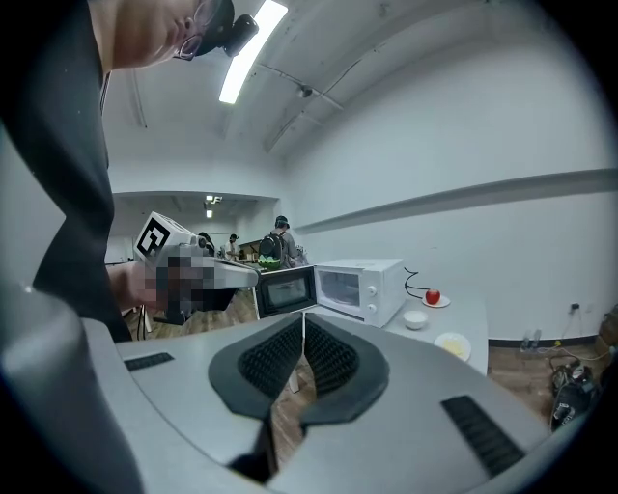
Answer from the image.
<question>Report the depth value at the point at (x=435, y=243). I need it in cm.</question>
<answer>Around 114.4 cm</answer>
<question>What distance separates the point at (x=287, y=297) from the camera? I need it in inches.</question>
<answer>Around 30.7 in</answer>
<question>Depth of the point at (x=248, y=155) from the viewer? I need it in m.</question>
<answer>Around 2.523 m</answer>
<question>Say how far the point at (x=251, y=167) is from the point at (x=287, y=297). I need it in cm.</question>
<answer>Around 274.2 cm</answer>
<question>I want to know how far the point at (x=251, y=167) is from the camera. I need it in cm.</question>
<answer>Around 258.0 cm</answer>
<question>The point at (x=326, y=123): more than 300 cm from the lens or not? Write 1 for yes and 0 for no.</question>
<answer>0</answer>
